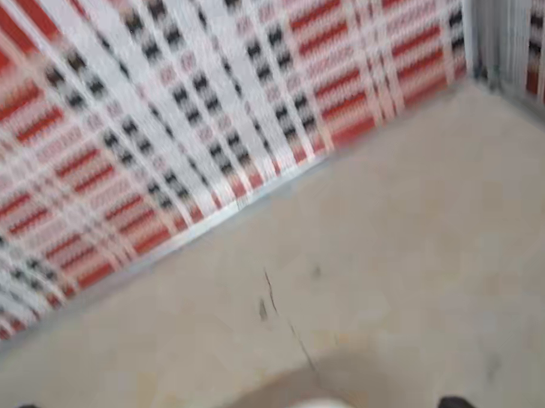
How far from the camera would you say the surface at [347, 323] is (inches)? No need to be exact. 17 inches
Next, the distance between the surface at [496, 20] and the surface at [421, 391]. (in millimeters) 431 millimeters
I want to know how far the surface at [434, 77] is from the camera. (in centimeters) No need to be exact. 62 centimeters
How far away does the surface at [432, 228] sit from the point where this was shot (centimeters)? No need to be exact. 48 centimeters
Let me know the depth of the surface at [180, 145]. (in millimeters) 554 millimeters
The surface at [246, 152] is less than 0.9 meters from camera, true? Yes
